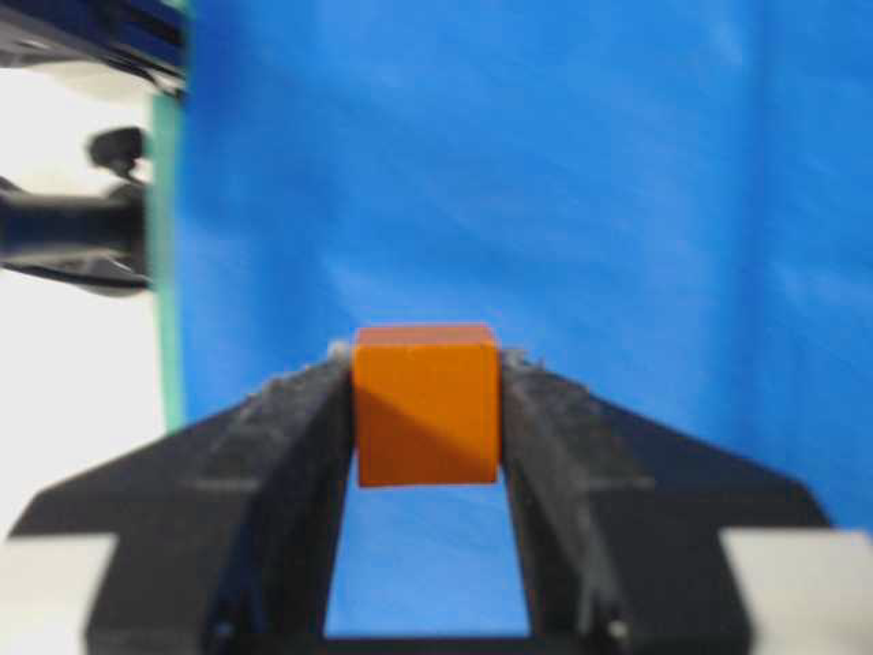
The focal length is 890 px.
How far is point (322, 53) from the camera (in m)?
0.358
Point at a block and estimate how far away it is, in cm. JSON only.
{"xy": [426, 381], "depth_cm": 13.8}
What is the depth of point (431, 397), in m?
0.138
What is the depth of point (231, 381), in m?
0.375
